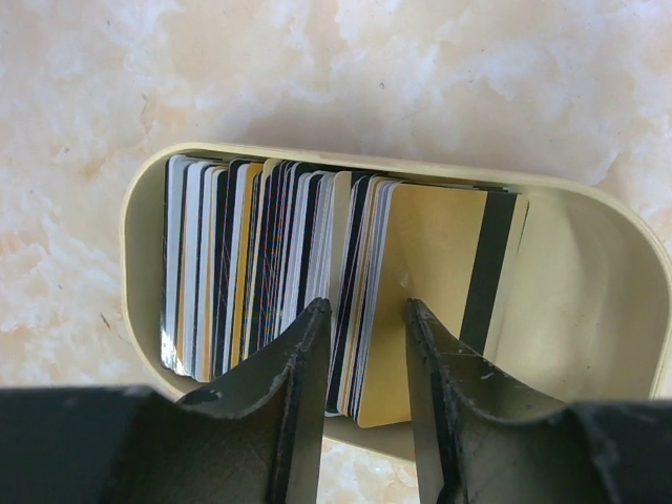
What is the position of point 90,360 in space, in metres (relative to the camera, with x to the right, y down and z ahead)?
(-0.140, 0.062, 0.268)

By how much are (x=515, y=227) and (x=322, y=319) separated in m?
0.08

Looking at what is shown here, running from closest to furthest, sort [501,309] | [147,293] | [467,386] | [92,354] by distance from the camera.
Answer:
[467,386], [501,309], [147,293], [92,354]

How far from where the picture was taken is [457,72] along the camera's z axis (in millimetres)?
162

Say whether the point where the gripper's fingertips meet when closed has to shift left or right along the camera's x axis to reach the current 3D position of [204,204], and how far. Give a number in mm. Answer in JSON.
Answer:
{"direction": "left", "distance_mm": 57}

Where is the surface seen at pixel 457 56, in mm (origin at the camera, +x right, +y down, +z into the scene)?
(44, -71, 161)

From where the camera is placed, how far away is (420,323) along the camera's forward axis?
119 millimetres

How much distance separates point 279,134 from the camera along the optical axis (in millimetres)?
194

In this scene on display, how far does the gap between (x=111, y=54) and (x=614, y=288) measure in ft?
0.79

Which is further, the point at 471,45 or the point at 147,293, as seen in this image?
the point at 147,293

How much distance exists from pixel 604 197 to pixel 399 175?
6.8 cm

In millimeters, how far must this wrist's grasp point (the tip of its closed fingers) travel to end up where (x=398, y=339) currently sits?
15

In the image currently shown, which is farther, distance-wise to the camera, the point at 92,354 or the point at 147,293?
the point at 92,354

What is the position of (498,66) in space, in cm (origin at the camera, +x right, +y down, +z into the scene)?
(5.8, -6.6, 15.7)

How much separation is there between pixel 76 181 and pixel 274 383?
0.21 metres

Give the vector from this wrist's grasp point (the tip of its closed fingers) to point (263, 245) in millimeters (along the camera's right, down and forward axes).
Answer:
(-35, -22, 11)

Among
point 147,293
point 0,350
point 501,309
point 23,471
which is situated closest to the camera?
point 23,471

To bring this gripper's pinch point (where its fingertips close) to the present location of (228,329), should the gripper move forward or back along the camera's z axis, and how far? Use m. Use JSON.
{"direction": "forward", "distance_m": 0.021}

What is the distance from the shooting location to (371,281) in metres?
0.14

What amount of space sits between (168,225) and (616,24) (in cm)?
17.0

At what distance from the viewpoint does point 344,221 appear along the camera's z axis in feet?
0.49

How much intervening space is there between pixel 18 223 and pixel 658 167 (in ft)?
1.03

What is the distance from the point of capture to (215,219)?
6.44 inches

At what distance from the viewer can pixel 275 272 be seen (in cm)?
15.9

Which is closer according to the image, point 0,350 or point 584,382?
point 584,382

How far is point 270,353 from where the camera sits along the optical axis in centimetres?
9.8

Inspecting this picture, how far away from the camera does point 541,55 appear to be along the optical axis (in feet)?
0.49
